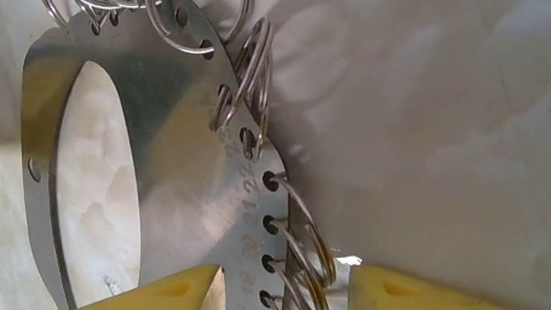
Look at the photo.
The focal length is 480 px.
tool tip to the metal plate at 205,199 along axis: 1 in
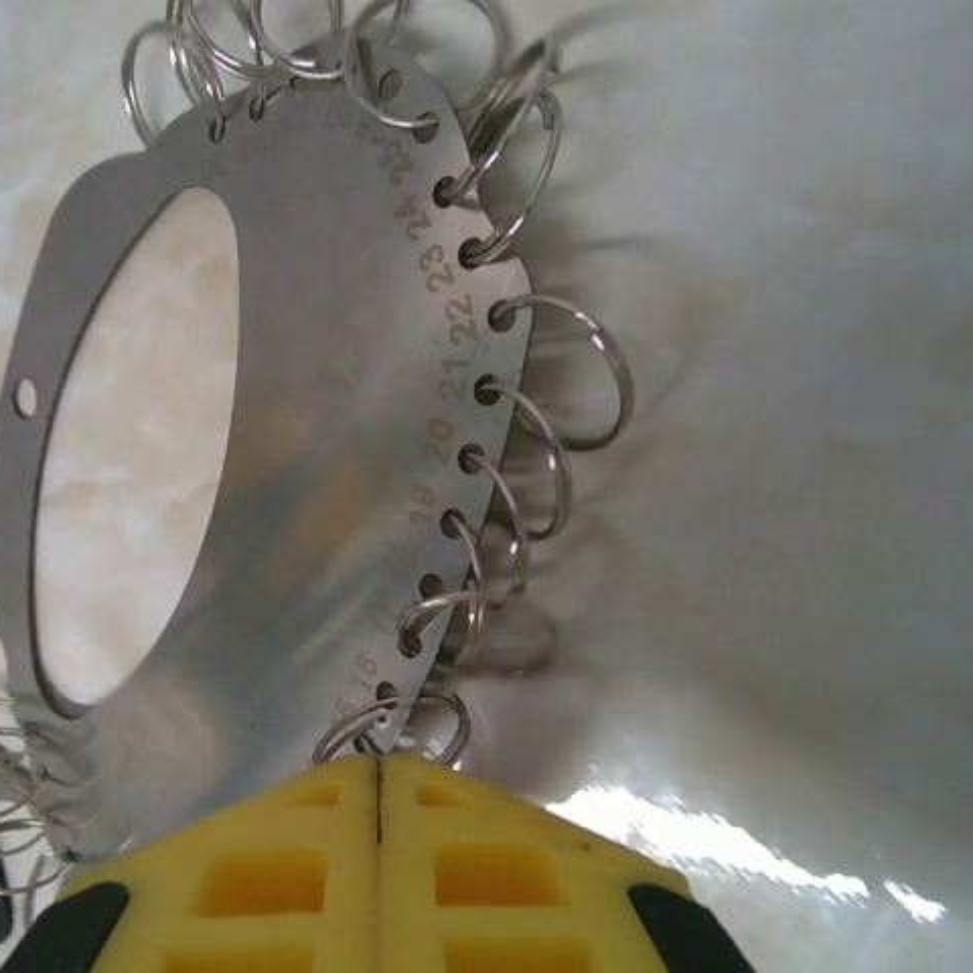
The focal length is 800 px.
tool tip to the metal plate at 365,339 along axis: 2 in
